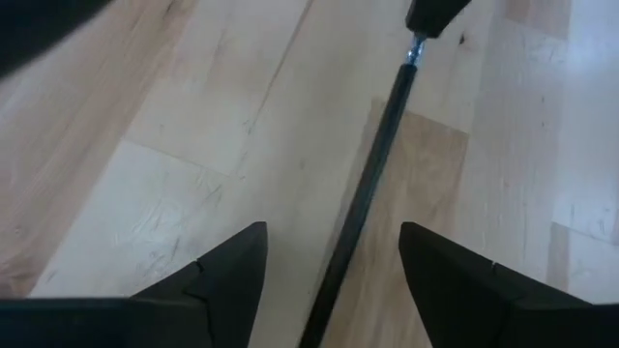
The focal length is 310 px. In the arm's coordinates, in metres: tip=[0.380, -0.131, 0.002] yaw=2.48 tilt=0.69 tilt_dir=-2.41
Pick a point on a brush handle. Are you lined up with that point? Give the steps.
Brush handle: pixel (371, 184)
Spot straight below the gripper: (333, 236)
Offset right in the image ≈ 0.016 m
Offset up in the image ≈ 0.020 m
Image right, in the arm's axes = (cos(yaw), sin(yaw)) = (cos(2.48), sin(2.48)) = (-0.789, 0.614)
Image up, in the arm's axes = (-sin(yaw), cos(yaw)) = (-0.614, -0.789)
Move = offset right * image right + offset up * image up = 0.016 * (-0.789, 0.614) + 0.020 * (-0.614, -0.789) = (-0.025, -0.006) m
Target = tip + move = (0.380, -0.131) + (-0.025, -0.006) = (0.355, -0.137) m
Length of the move = sqrt((-0.025)^2 + (-0.006)^2) = 0.026 m
Lined up (within 0.02 m)? 0.026 >= 0.02, so no
